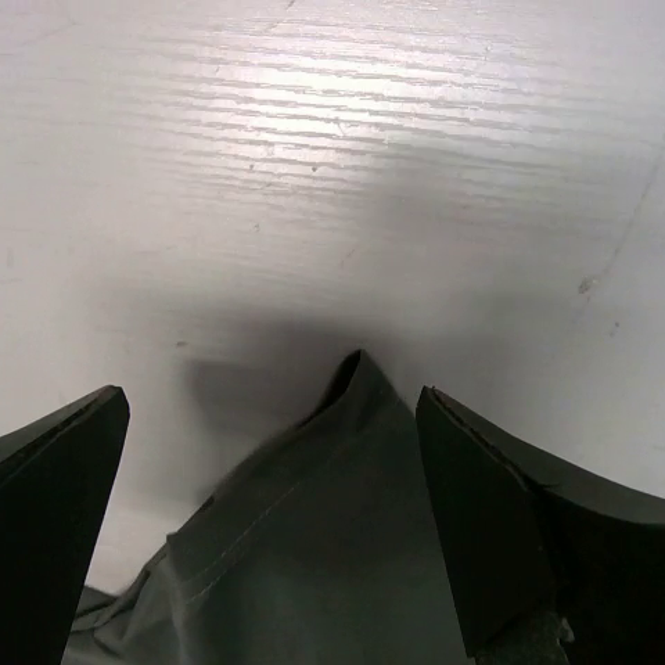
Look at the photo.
| left/right shift for the grey cloth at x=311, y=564 | 0.013 meters right |
